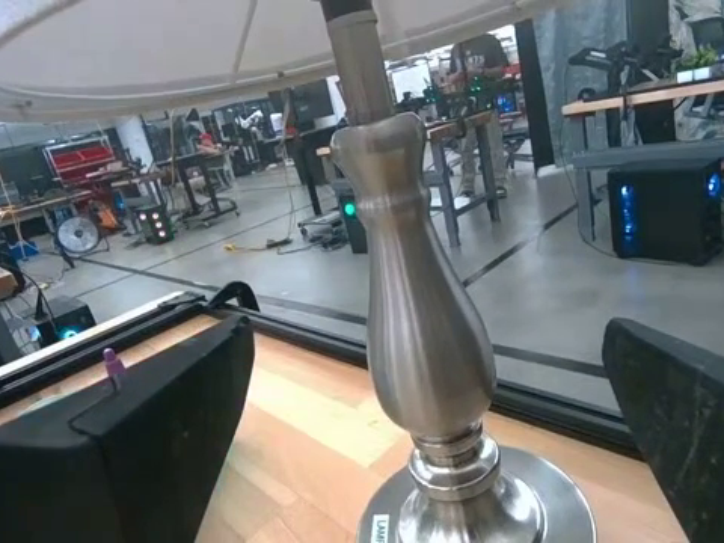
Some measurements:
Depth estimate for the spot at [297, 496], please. Roughly 0.354 m from the viewpoint.
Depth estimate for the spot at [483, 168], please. Roughly 4.429 m from the viewpoint.
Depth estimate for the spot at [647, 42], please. Roughly 3.119 m from the viewpoint.
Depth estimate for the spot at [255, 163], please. Roughly 5.827 m from the viewpoint.
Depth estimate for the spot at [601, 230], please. Roughly 3.337 m from the viewpoint.
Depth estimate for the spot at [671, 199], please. Roughly 2.579 m from the viewpoint.
